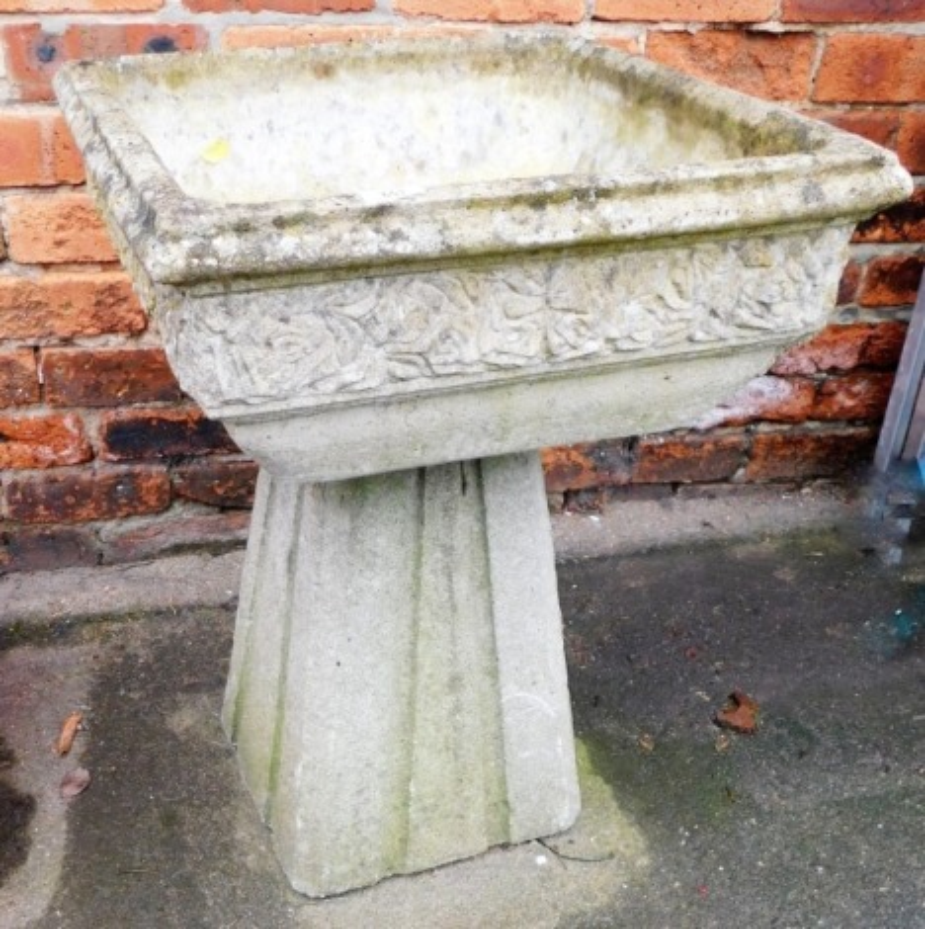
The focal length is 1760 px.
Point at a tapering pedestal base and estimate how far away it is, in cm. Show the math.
Position in the image: (402, 669)
Endpoints: (374, 882), (421, 471)
Size in pixels = sqrt((421 - 374)**2 + (882 - 471)**2) = 414 px
True size ~ 36.7 cm
Depth = focal length * true size / size in pixels = 1760 * 36.7 / 414 = 156.0 cm
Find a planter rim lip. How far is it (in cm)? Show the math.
Position in the image: (453, 208)
Endpoints: (91, 184), (910, 178)
Size in pixels = sqrt((910 - 91)**2 + (184 - 178)**2) = 819 px
True size ~ 56.5 cm
Depth = focal length * true size / size in pixels = 1760 * 56.5 / 819 = 121.4 cm
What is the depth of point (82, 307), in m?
1.87
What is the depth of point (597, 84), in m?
1.63
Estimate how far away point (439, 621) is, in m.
1.53
